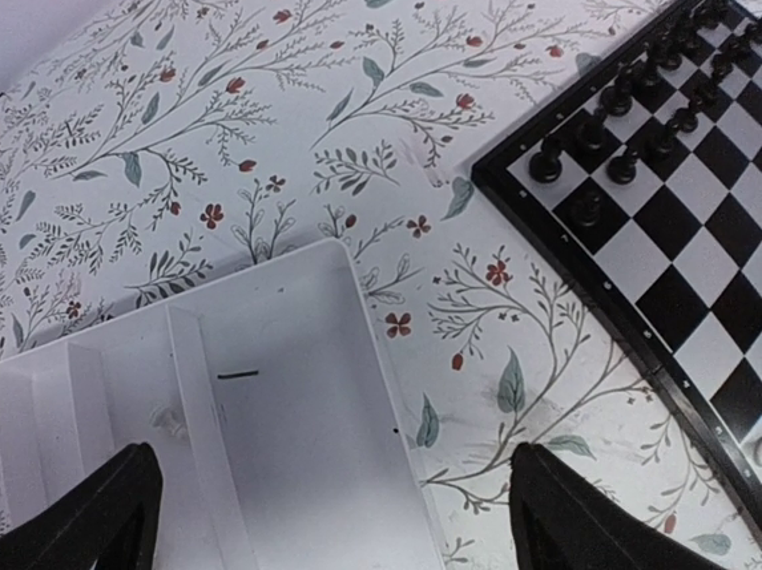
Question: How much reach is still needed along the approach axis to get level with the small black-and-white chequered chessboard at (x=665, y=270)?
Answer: About 3.9 in

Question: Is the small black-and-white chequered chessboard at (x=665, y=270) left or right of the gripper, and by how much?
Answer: 6.5 in to the right

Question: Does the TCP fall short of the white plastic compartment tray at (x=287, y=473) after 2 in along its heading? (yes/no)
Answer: Yes

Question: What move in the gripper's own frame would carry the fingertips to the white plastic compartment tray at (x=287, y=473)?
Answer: 0.9 in to the left, 4.4 in down, 3.1 in forward

